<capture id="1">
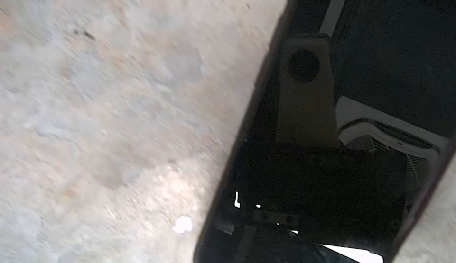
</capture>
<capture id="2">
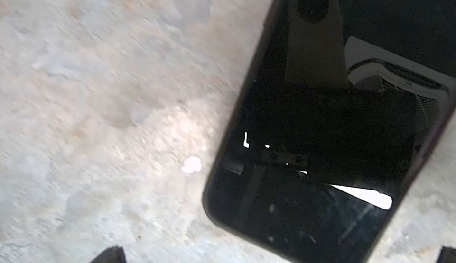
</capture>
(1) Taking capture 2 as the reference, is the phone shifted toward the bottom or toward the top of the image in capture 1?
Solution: toward the bottom
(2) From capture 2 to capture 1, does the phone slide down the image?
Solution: yes
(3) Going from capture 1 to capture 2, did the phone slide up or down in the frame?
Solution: up
